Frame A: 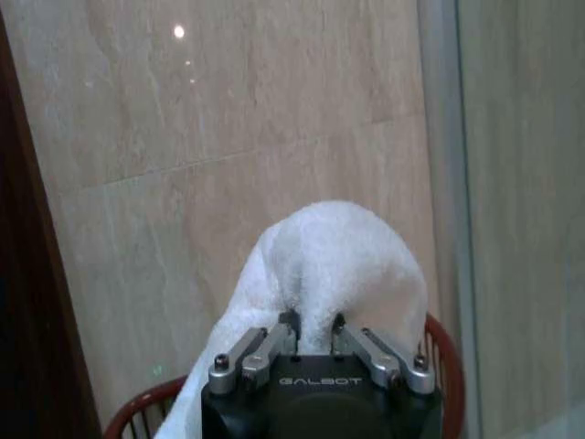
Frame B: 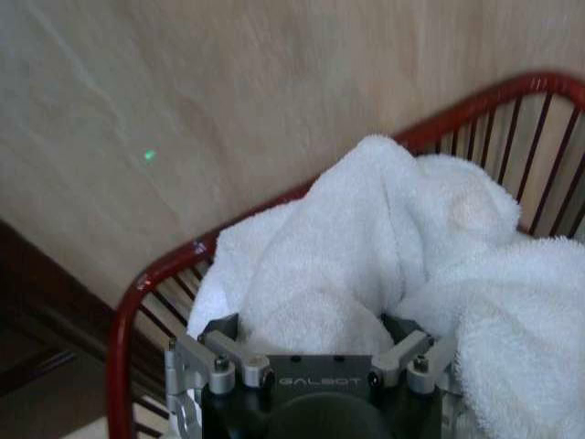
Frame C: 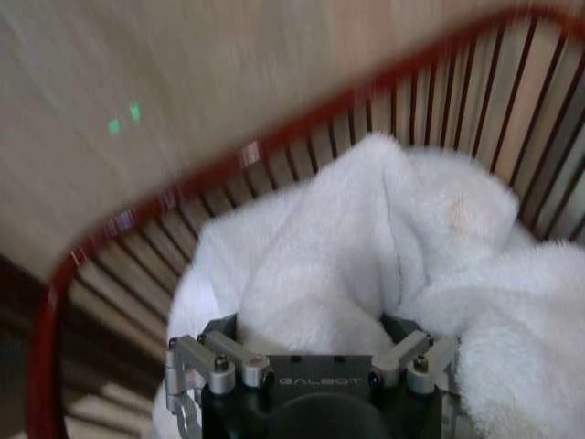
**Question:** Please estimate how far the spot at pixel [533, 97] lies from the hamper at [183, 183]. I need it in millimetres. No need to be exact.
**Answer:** 294

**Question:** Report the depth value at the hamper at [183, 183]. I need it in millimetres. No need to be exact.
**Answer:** 236

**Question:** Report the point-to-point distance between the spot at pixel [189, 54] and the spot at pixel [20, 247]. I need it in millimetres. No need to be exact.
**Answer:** 186

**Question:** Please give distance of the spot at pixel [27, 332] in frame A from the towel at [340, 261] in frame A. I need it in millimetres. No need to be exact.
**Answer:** 367

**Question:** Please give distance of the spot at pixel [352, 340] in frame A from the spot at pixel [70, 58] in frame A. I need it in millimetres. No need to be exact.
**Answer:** 382

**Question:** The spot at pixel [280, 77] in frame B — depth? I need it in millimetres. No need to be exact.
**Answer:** 199

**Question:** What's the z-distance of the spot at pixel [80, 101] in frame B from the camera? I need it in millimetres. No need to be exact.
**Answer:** 178

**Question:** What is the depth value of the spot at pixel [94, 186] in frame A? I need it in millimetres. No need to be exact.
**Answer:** 347

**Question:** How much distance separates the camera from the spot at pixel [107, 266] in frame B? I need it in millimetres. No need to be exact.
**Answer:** 252

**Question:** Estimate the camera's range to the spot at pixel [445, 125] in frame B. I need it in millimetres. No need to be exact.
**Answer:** 234

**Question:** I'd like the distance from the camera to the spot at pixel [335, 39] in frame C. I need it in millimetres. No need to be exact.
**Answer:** 221

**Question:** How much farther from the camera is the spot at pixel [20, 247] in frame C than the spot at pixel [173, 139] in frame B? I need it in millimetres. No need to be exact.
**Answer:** 32

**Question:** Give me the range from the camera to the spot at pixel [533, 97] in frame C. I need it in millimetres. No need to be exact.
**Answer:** 244

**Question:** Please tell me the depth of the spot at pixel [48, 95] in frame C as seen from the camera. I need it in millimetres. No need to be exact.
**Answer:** 187

